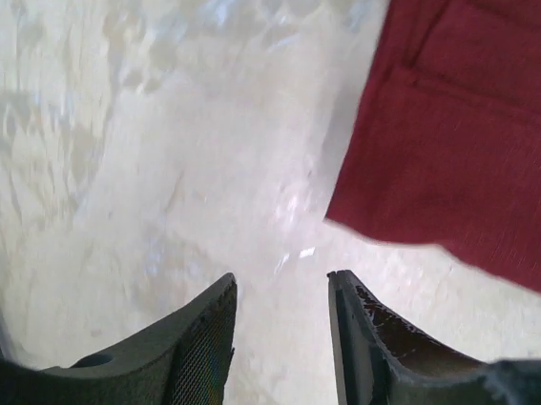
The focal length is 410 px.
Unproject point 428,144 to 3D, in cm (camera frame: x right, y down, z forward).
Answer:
(7.0, -2.6, 17.6)

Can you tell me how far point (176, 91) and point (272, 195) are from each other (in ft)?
0.261

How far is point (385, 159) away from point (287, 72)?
6.9cm

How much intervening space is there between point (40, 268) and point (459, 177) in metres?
0.305

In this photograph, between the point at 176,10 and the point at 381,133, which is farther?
the point at 176,10

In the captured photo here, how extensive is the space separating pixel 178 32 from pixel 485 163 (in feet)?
0.555

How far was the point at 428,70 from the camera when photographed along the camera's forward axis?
17.3cm

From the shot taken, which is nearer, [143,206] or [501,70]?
[501,70]

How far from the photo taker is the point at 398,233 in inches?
7.36

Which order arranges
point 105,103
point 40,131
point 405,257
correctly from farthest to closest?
point 40,131, point 105,103, point 405,257

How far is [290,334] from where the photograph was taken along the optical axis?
0.840ft

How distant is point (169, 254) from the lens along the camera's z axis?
0.898ft

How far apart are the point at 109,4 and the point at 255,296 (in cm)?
18.8

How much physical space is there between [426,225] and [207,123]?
0.131 m

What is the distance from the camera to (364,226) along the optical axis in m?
0.192

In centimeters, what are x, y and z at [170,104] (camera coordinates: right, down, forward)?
(-5.6, -5.6, 24.1)

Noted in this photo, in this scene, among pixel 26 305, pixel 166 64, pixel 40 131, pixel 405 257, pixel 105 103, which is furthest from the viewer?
pixel 26 305

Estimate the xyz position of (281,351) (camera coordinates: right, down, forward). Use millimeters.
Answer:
(8, 96, 263)

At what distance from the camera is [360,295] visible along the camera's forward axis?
0.115 metres

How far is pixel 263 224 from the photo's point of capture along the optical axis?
0.240m

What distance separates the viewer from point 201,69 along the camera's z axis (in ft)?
0.743

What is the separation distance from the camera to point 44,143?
0.286m

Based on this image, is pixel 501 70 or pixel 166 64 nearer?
pixel 501 70
